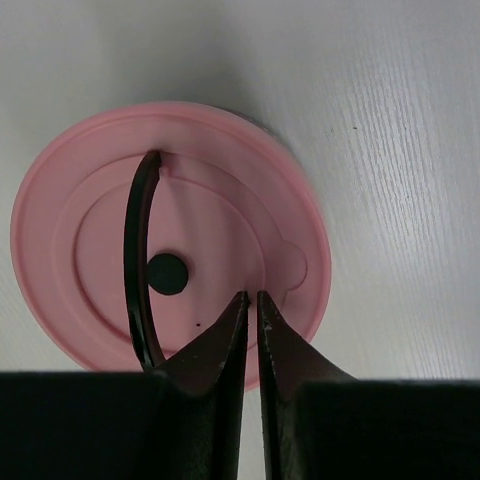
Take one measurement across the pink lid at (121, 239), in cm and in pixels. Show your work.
Real size ≈ 11.7 cm
Edges: (13, 259), (315, 206)
Apparent size = √((315 - 13)² + (259 - 206)²) = 307 px
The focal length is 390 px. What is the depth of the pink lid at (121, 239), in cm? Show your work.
Depth = focal length × real size / apparent size = 390 × 11.7 / 307 = 14.9 cm
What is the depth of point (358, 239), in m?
0.214
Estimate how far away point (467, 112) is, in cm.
18.6
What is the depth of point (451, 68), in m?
0.180
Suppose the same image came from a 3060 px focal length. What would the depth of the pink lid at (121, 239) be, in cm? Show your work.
Depth = focal length × real size / apparent size = 3060 × 11.7 / 307 = 116.6 cm
